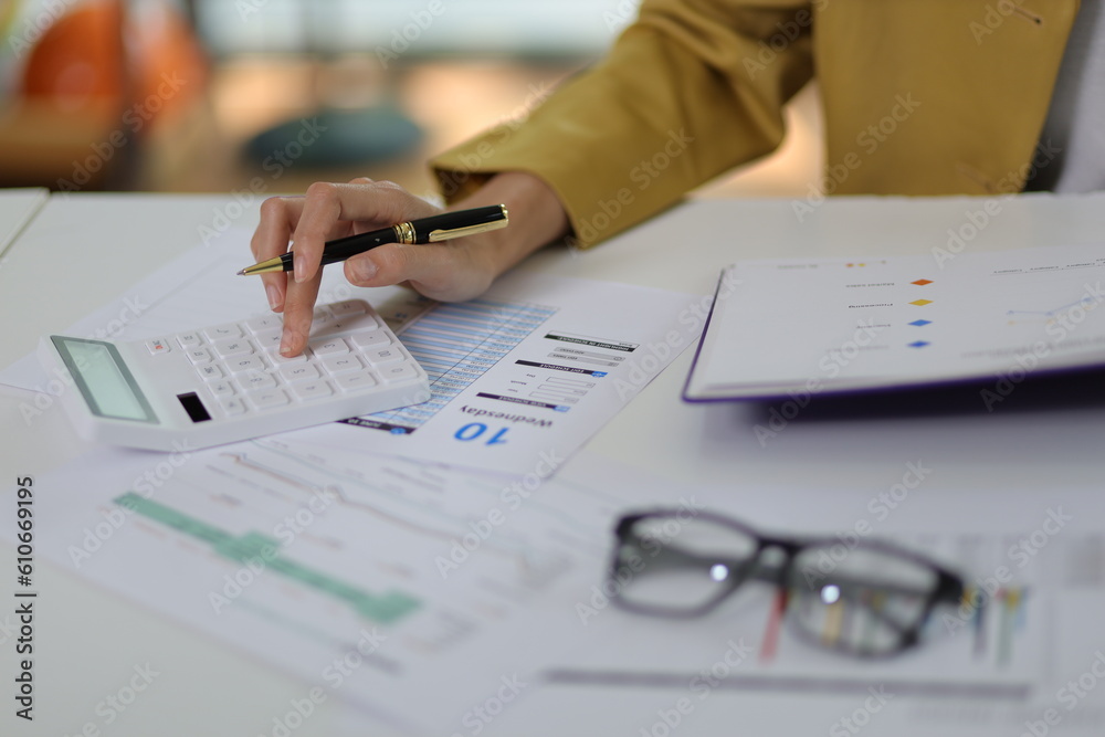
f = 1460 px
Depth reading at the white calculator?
67.8cm
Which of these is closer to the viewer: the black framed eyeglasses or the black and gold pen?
the black framed eyeglasses
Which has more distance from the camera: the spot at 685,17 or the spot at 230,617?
the spot at 685,17
